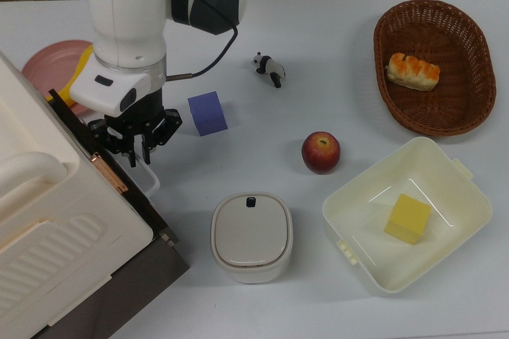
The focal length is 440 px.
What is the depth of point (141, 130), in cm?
67.2
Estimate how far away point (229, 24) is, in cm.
58.9
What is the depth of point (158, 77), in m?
0.577
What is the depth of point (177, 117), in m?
0.690
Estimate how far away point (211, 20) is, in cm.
57.2
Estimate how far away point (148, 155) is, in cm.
72.2
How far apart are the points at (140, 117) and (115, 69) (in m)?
0.090
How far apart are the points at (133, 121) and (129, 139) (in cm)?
5.9
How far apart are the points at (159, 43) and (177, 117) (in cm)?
16.2
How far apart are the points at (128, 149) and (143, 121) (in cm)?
9.0
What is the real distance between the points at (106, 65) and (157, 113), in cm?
11.0
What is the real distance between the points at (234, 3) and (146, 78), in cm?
14.6
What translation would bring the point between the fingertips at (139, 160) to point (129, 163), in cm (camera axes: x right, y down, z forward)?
-1.0, 0.4, -1.6
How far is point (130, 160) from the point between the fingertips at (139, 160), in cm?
2.1
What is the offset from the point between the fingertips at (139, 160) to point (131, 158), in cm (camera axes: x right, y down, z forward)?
-0.2, -0.4, -3.0
